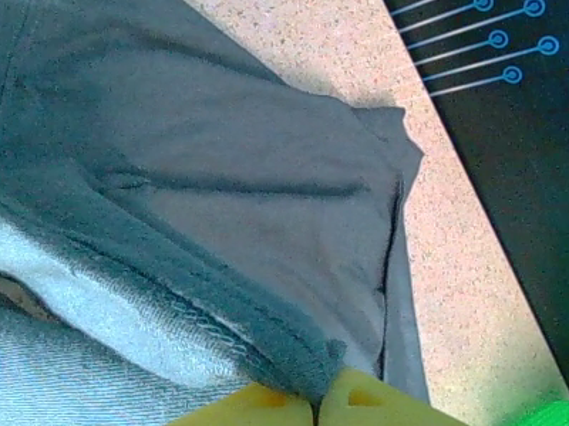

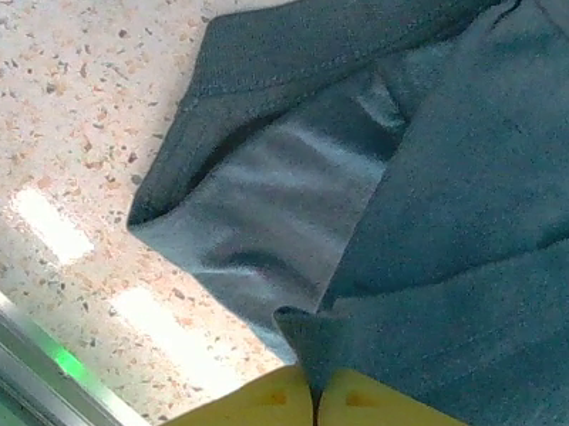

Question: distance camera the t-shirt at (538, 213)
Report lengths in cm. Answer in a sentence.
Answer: In this image, the depth of the t-shirt at (538, 213) is roughly 17.0 cm.

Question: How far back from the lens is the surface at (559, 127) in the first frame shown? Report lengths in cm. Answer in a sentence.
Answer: The estimated depth of the surface at (559, 127) in the first frame shown from the camera is 50.2 cm.

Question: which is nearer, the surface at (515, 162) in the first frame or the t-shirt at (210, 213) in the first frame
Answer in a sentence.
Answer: Checking the surface at (515, 162) in the first frame against the t-shirt at (210, 213) in the first frame, the one with less depth is the t-shirt at (210, 213) in the first frame.

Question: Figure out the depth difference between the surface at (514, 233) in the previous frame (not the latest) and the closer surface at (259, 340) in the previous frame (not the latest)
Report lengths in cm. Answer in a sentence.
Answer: Measured from the camera, the surface at (514, 233) in the previous frame (not the latest) sits behind the surface at (259, 340) in the previous frame (not the latest) by 52.8 cm.

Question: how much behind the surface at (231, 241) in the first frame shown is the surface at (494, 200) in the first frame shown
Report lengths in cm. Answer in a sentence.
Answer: The depth of the surface at (494, 200) in the first frame shown minus the depth of the surface at (231, 241) in the first frame shown comes out to 22.4 cm.

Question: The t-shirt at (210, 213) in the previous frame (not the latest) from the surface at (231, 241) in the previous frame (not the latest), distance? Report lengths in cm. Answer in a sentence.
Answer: As the crow flies, the t-shirt at (210, 213) in the previous frame (not the latest) to the surface at (231, 241) in the previous frame (not the latest) is 2.4 cm.

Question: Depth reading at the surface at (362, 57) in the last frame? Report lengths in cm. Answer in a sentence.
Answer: The surface at (362, 57) in the last frame is at a depth of 17.9 cm.

